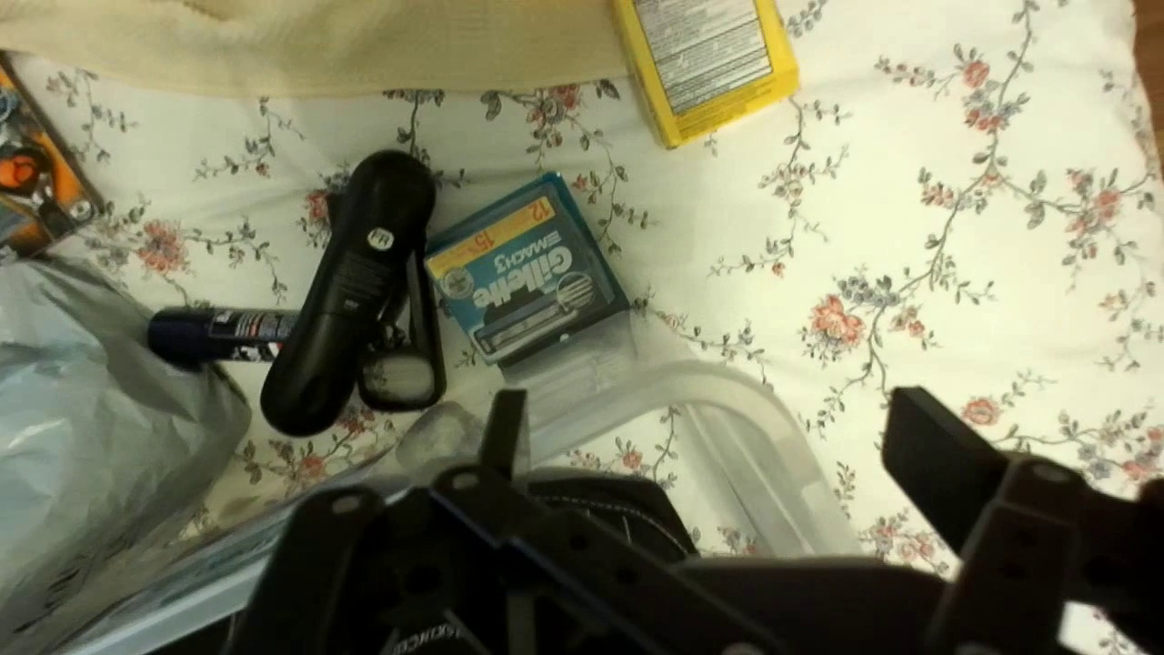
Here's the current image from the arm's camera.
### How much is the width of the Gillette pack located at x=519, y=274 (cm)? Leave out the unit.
10.5

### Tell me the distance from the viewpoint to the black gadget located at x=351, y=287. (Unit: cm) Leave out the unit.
41.0

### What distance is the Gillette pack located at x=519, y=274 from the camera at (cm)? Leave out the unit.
41.3

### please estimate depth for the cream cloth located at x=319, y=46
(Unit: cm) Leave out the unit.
38.8

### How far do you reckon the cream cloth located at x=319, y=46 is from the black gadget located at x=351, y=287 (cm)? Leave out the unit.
14.1

